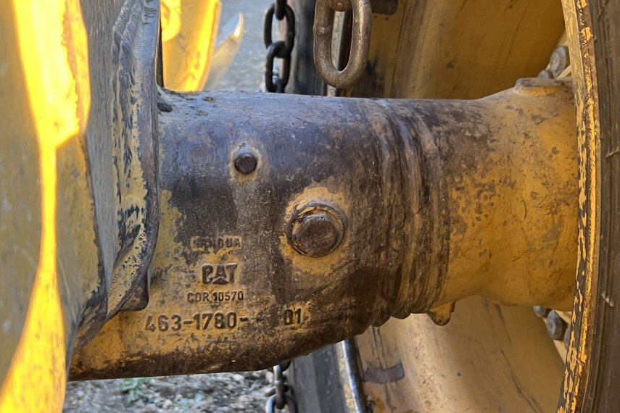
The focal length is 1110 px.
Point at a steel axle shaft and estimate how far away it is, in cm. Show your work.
Position in the image: (344, 222)
Opposite edges: (75, 356), (574, 159)
Size in the image = sqrt((574 - 75)**2 + (356 - 159)**2) = 536 px
Physical size ~ 55.0 cm
Depth = focal length * physical size / size in the image = 1110 * 55.0 / 536 = 113.9 cm
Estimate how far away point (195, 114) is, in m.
1.14
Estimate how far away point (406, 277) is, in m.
1.15
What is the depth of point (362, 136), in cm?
113.6
